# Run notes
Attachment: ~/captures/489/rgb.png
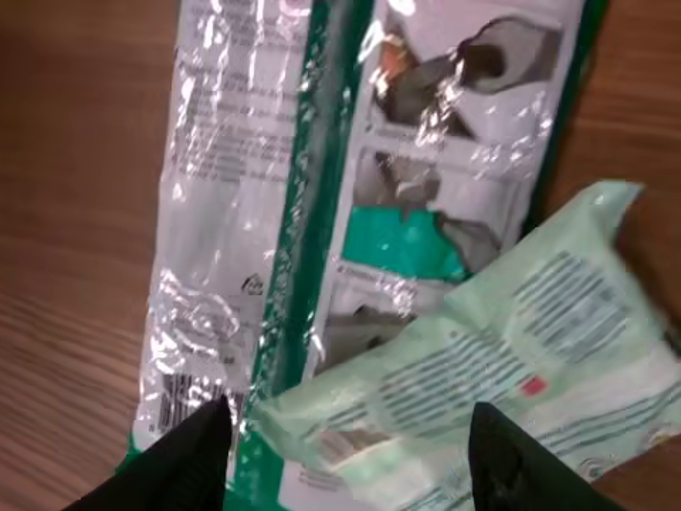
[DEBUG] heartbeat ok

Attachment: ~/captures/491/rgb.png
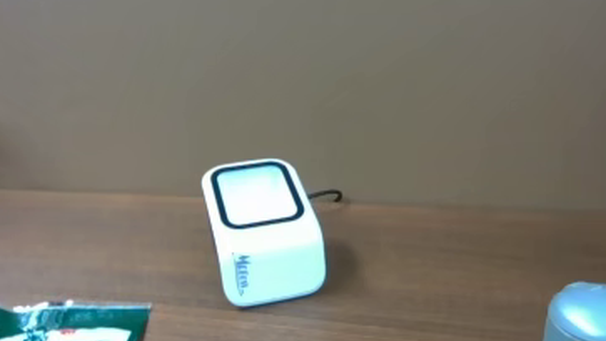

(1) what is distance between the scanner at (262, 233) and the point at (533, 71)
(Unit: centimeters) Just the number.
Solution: 32.3
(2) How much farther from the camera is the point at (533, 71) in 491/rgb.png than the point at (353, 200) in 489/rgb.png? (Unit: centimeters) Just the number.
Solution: 39.3
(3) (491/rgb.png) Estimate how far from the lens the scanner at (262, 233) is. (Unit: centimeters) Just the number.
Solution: 43.9
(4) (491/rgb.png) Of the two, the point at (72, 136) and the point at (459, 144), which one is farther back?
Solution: point at (72, 136)
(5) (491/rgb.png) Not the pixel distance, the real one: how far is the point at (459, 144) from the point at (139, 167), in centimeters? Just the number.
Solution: 39.4
